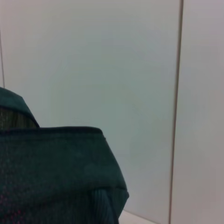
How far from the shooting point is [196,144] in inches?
14.24

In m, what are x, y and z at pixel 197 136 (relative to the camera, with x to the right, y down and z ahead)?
(0.107, 0.031, 0.359)

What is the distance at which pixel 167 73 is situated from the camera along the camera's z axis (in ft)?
1.203

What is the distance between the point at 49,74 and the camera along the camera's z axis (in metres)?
0.478

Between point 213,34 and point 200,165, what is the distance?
0.522 feet

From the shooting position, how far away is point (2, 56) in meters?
0.539

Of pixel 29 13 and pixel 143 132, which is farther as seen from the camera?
pixel 29 13

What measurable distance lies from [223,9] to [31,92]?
33.9 centimetres

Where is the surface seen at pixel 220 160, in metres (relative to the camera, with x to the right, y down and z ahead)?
(0.131, 0.059, 0.349)

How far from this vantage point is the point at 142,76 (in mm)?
387

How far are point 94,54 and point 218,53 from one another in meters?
0.175

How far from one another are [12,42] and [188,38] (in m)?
0.326

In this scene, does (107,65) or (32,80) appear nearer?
(107,65)

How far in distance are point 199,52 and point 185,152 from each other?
128 millimetres

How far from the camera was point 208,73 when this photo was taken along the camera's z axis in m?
0.340

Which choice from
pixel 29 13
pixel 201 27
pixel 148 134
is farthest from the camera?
pixel 29 13

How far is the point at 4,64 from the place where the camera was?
539mm

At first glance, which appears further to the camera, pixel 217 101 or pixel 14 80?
pixel 14 80

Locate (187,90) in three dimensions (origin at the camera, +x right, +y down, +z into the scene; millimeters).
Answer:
(94, -27, 357)

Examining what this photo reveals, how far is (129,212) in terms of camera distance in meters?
0.439

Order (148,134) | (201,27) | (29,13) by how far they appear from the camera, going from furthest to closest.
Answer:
(29,13), (148,134), (201,27)

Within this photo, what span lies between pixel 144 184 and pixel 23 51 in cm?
30.7

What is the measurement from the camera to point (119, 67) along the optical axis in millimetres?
403
